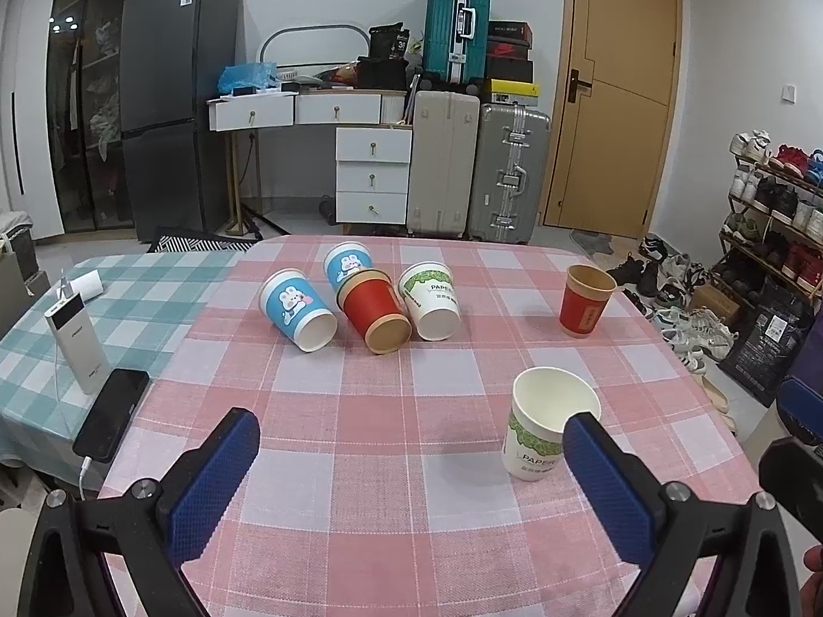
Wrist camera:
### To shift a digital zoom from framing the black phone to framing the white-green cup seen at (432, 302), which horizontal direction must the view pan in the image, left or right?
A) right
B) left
A

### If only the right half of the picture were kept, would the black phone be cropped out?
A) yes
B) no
A

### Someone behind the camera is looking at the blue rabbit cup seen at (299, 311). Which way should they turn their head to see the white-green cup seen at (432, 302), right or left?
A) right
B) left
A

